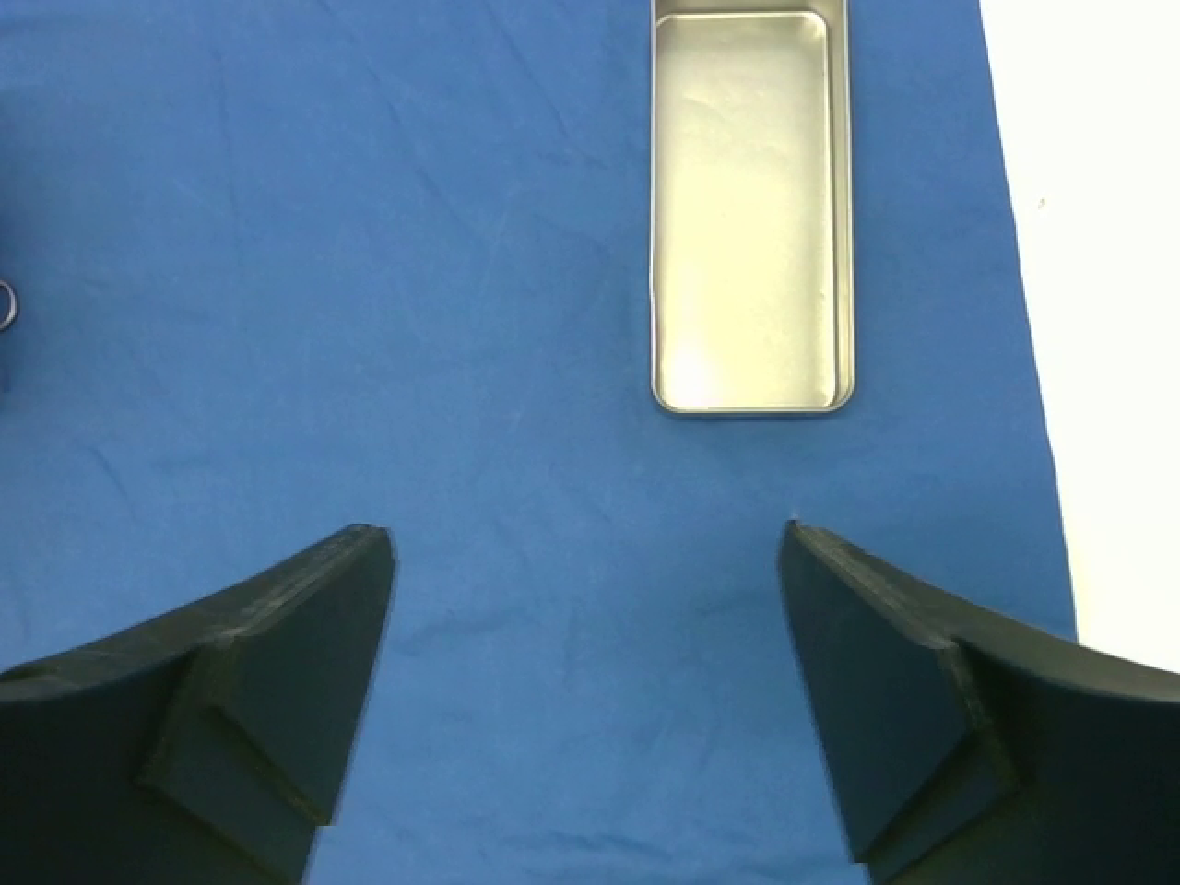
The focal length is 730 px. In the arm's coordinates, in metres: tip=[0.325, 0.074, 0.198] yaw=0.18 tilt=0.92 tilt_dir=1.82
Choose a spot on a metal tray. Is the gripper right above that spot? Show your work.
Metal tray: pixel (751, 152)
Where the gripper would land: (614, 500)
Gap right in the picture ≈ 0.065 m
Gap up in the picture ≈ 0.167 m
Picture right, in the arm's axes = (cos(yaw), sin(yaw)) = (cos(0.18), sin(0.18)) = (0.984, 0.179)
Picture up, in the arm's axes = (-sin(yaw), cos(yaw)) = (-0.179, 0.984)
Move = gap right · picture right + gap up · picture up = 0.065 · (0.984, 0.179) + 0.167 · (-0.179, 0.984) = (0.034, 0.176) m
Target = tip + move = (0.325, 0.074) + (0.034, 0.176) = (0.359, 0.250) m
Length of the move = √(0.034² + 0.176²) = 0.179 m
Lined up (within 0.02 m)? 0.179 ≥ 0.02, so no
